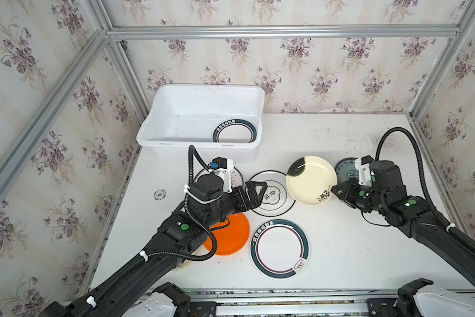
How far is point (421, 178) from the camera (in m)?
0.59
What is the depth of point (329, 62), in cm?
113.1
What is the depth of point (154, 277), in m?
0.50
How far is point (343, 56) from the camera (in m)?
1.11
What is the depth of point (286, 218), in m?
0.92
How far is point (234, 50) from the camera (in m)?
1.09
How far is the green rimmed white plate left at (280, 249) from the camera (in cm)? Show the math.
Endpoints: (258, 227), (301, 271)
Actual size ≈ 17.9 cm
Apparent size = √((301 - 258)² + (271 - 227)²) = 62 px
Focal length ≈ 280 px
Depth = focal length × actual size / apparent size = 280 × 17.9 / 62 = 80.8 cm
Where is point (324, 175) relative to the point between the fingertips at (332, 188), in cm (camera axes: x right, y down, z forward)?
-2.2, -3.7, 1.7
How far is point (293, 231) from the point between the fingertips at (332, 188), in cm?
18.8
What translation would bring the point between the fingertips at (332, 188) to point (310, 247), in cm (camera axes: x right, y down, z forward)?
-6.3, 17.9, 1.5
